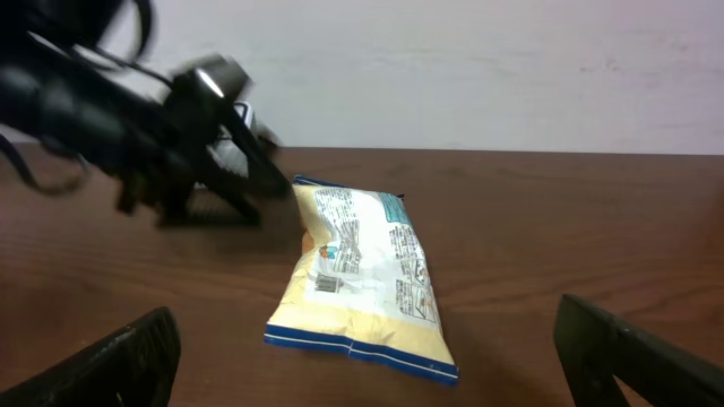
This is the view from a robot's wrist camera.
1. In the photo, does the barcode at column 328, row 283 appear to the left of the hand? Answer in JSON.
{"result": true}
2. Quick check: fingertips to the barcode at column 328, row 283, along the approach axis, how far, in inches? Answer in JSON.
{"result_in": 5.8}
